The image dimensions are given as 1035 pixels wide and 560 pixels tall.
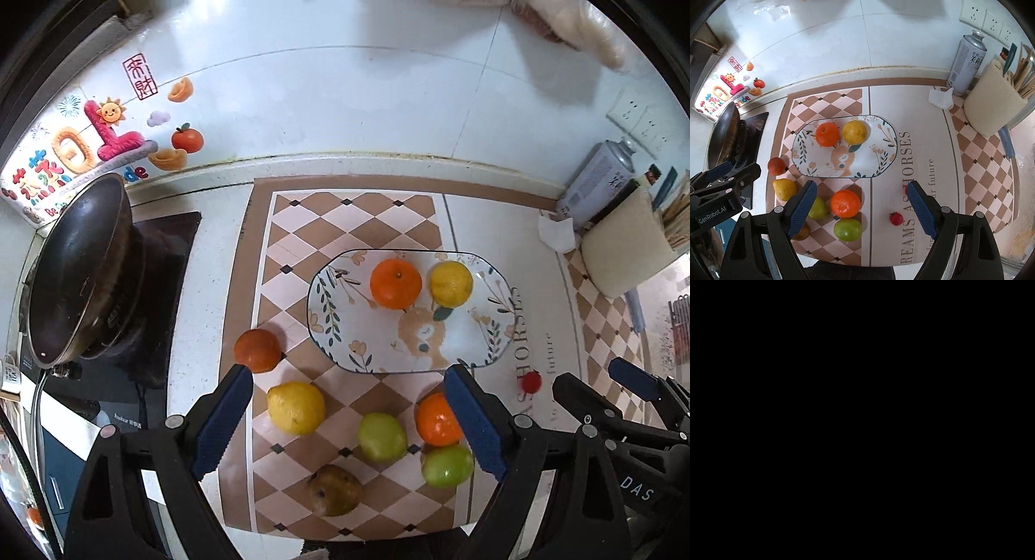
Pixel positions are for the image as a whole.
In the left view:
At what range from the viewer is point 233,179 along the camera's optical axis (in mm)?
410

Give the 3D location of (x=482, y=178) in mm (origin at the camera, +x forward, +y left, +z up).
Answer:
(408, -250, 210)

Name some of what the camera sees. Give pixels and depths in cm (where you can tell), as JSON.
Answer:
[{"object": "plate", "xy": [321, 319], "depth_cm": 31.5}, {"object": "dark wok", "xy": [76, 276]}, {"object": "green fruit", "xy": [382, 436], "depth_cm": 24.0}, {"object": "yellow citrus", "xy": [450, 283], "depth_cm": 29.0}, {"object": "brownish pear", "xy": [334, 490], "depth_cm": 20.8}, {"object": "checked mat", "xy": [298, 241], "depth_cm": 37.4}]

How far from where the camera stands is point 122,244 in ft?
0.762

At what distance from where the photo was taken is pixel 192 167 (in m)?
0.380

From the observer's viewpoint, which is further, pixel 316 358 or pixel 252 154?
pixel 252 154

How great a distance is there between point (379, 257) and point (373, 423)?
0.202 meters

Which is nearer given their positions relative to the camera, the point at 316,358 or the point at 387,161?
the point at 316,358

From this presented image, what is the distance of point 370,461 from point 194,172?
20.95 inches

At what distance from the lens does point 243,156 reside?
1.239 feet

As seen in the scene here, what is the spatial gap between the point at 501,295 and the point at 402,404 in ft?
0.653

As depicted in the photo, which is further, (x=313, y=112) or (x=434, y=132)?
(x=434, y=132)

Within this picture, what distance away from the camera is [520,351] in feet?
1.027

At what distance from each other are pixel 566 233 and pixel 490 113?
0.853 ft

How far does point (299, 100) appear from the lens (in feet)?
0.942

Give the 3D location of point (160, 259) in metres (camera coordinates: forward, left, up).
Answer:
(0.363, 0.314, 0.056)

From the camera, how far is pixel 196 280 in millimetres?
353

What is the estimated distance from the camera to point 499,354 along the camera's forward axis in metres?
0.285
